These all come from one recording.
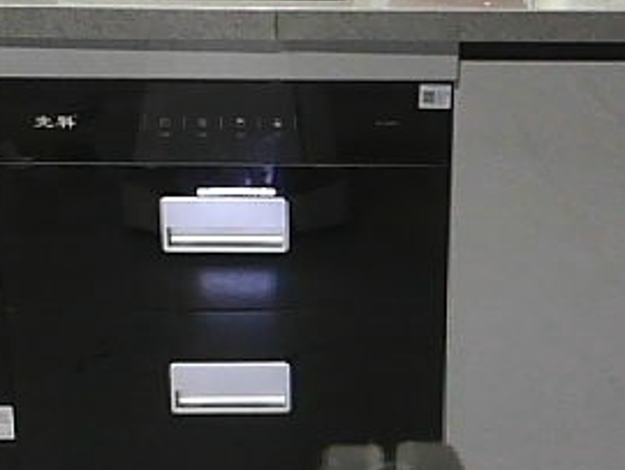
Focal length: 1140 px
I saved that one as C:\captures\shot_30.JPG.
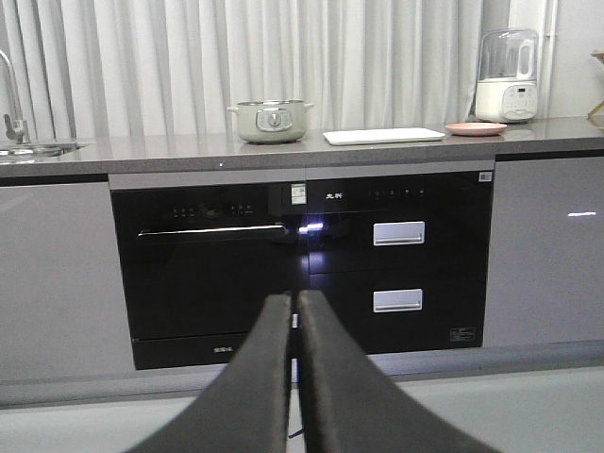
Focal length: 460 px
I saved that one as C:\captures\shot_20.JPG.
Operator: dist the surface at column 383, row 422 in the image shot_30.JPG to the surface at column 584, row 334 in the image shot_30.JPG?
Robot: Around 0.31 m.
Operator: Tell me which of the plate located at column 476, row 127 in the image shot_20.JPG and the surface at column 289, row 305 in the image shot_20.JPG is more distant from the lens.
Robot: The plate located at column 476, row 127 in the image shot_20.JPG, by depth.
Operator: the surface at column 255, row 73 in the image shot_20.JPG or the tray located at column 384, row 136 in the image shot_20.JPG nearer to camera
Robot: The tray located at column 384, row 136 in the image shot_20.JPG is closest.
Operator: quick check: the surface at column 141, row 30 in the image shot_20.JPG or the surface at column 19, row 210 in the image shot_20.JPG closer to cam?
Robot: The surface at column 19, row 210 in the image shot_20.JPG, it seems.
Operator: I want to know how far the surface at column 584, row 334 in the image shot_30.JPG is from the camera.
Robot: Close to 1.54 m.
